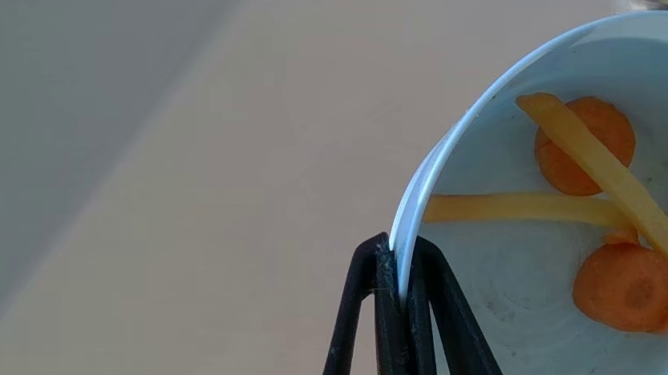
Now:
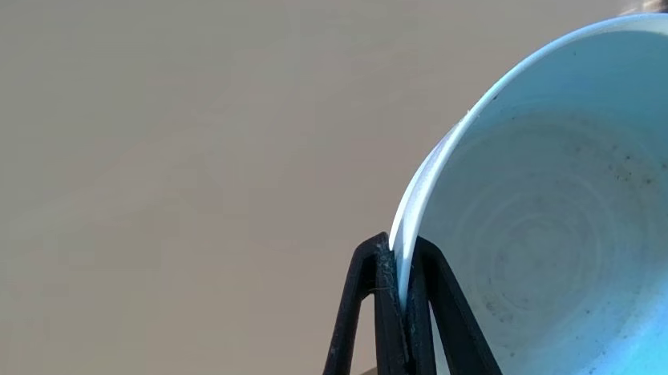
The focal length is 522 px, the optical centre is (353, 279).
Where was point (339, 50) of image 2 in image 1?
[376, 162]
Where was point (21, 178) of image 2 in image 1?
[164, 370]
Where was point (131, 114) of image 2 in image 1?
[228, 287]
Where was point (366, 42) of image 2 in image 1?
[397, 145]
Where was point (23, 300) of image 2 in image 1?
out of view
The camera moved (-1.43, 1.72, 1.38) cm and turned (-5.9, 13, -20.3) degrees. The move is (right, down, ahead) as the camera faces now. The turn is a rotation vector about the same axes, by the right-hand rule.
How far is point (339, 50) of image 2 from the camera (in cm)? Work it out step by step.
In image 1: (376, 162)
Lens distortion: small
Without the rotation = (376, 162) rotated by (5.9, -13, 20.3) degrees = (309, 99)
Parallax in y = 99 - 50 = 49 px
Pixels from centre = 99 - 279 = -180 px
Depth = (focal length * move down - pixels from centre * move ahead) / parallax = (522 * 1.72 - (-180) * 1.38) / 49 = (897.84 - (-248.4)) / 49 = 1146.24 / 49 = 23.4 cm
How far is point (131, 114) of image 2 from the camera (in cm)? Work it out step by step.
In image 1: (228, 287)
Lens distortion: small
Without the rotation = (228, 287) rotated by (5.9, -13, 20.3) degrees = (110, 162)
Parallax in y = 162 - 114 = 48 px
Pixels from centre = 162 - 279 = -117 px
Depth = (focal length * move down - pixels from centre * move ahead) / parallax = (522 * 1.72 - (-117) * 1.38) / 48 = (897.84 - (-161.46)) / 48 = 1059.3 / 48 = 22.1 cm
